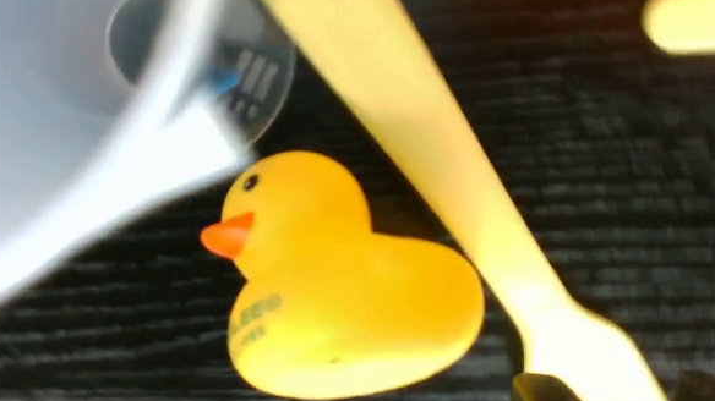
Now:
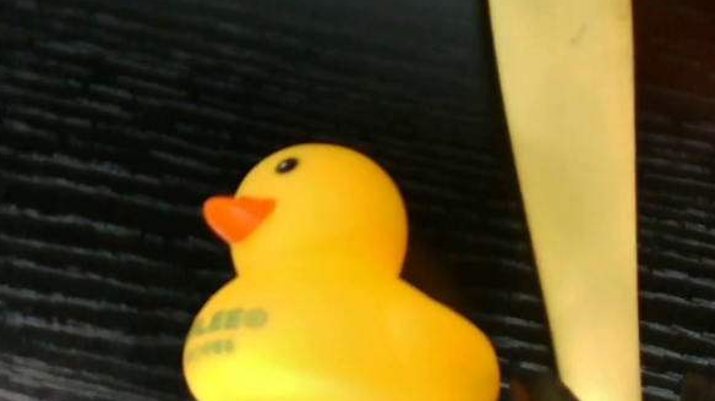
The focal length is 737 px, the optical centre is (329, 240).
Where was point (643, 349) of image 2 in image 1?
[552, 258]
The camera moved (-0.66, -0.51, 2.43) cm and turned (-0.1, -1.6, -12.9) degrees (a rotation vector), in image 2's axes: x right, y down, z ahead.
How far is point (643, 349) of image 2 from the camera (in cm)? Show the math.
Match in image 1: (552, 258)
Lens distortion: small
With the camera's turn undone = (552, 258) rotated by (0.1, 1.6, 12.9) degrees = (565, 309)
Shift in x = 565 - 643 = -78 px
Pixels from centre = 565 - 329 = 236 px
Depth = (focal length * move right - pixels from centre * move ahead) / shift = (737 * (-0.66) - 236 * 2.43) / (-78) = (-486.42 - 573.48) / (-78) = -1059.9 / (-78) = 13.6 cm
